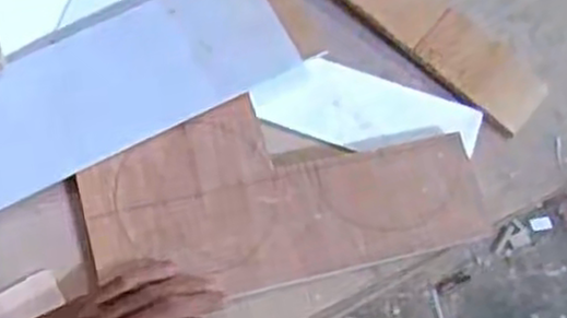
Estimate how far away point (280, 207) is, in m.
0.608
